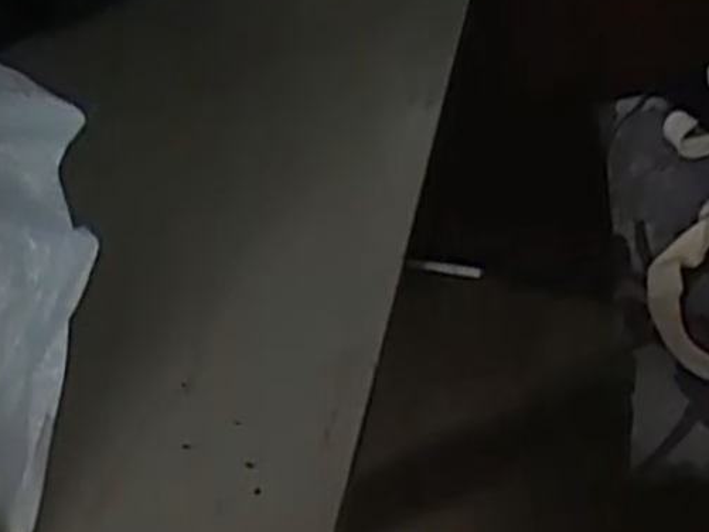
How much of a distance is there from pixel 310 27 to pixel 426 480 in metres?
0.559

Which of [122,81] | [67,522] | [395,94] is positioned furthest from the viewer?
[395,94]

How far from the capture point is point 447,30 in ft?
2.755

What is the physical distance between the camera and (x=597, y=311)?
4.110 feet

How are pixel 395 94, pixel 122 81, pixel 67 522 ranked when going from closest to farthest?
1. pixel 67 522
2. pixel 122 81
3. pixel 395 94

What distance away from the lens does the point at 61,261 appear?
0.375m

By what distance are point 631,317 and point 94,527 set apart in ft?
1.702

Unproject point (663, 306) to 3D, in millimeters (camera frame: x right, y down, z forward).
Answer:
(206, 28, 754)

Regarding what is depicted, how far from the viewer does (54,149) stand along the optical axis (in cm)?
34.8

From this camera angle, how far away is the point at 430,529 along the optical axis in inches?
43.35

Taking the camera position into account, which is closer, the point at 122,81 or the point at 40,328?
the point at 40,328

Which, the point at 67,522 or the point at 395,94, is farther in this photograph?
the point at 395,94

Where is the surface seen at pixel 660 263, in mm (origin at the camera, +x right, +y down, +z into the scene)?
(204, -1, 754)

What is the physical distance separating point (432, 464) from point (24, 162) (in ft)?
2.829

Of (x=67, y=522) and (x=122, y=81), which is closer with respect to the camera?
(x=67, y=522)

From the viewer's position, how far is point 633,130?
86.2 cm

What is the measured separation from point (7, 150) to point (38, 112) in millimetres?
19

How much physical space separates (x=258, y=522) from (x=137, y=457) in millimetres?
55

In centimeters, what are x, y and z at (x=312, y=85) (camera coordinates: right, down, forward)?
(-3.3, -13.7, 82.0)

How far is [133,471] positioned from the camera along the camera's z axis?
401 millimetres

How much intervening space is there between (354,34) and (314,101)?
73mm

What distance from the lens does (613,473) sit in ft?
3.792

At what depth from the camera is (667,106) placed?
84.8 cm
